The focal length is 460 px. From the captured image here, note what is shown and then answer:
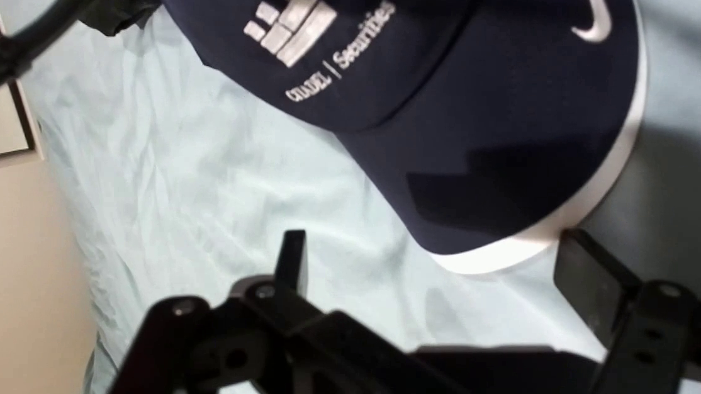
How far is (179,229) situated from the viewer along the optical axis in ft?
1.81

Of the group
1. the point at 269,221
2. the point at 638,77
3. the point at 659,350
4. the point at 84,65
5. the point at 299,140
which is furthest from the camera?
the point at 84,65

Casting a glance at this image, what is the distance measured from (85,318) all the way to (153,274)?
111.8 centimetres

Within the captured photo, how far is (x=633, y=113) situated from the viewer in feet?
0.47

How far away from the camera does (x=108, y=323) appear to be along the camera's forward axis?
125.1 cm

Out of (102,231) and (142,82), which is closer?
(142,82)

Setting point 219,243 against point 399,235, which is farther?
point 219,243

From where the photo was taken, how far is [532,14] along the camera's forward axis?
137 millimetres

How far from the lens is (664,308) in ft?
0.35

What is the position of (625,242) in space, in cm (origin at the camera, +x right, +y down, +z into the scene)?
(9.4, 1.6, 15.8)

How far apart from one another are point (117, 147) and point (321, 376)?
0.66 metres

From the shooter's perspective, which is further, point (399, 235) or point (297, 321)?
point (399, 235)

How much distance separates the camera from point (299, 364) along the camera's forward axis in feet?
0.31

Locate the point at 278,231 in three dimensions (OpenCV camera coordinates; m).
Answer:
(-0.056, 0.027, 0.356)

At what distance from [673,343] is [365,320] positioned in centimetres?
22.5

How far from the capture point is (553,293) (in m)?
0.19

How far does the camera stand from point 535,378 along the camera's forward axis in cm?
8.8

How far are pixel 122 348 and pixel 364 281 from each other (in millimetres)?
1159

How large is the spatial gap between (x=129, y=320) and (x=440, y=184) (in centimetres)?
103.7

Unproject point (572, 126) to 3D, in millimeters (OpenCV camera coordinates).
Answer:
(71, -22, 148)

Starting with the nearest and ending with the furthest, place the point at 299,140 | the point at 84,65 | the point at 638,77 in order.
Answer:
the point at 638,77
the point at 299,140
the point at 84,65

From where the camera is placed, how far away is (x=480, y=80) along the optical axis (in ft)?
0.48

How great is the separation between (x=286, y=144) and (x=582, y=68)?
0.20m
